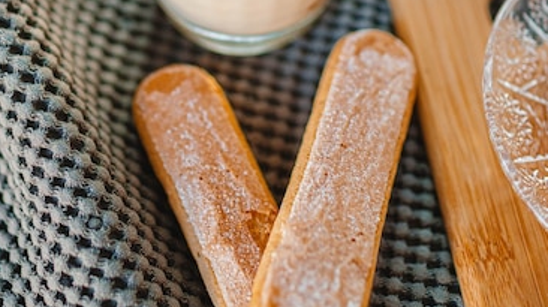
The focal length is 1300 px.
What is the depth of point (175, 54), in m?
0.41
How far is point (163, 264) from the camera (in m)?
0.35
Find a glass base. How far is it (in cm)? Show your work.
Position in the image: (241, 41)
Endpoints: (174, 26), (301, 35)
Apparent size = √((301 − 174)² + (35 − 26)²) = 127 px
Physical size ≈ 3.9 cm
Distance = focal length × physical size / apparent size = 1300 × 3.9 / 127 = 39.9 cm
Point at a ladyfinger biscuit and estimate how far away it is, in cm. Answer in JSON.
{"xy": [223, 223], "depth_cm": 34.7}
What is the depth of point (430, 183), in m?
0.38
